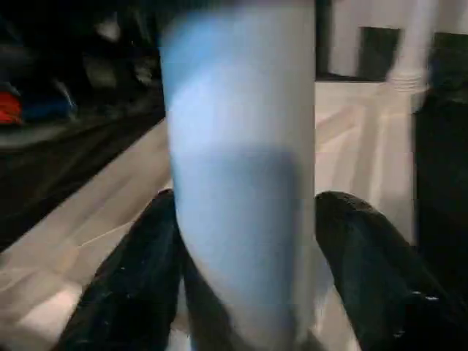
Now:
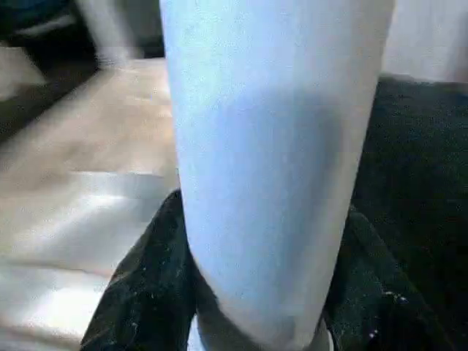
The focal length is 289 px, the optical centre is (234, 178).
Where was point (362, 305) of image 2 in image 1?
on the gripper
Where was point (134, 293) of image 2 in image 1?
on the gripper
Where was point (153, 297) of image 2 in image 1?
on the gripper
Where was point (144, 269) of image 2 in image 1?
on the gripper
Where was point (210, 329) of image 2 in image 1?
on the gripper
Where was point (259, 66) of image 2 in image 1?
moved
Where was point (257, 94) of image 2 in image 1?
moved
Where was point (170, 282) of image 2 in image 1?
on the gripper
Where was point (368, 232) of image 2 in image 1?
on the gripper
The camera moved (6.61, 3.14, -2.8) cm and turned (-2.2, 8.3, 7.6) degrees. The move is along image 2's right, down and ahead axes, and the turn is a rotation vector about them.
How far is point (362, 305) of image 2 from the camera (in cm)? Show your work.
In image 1: it moves with the camera, so can't triangulate
Depth by eye ≈ 6.7 cm
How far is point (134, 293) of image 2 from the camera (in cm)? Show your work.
In image 1: it moves with the camera, so can't triangulate
Depth by eye ≈ 5.6 cm
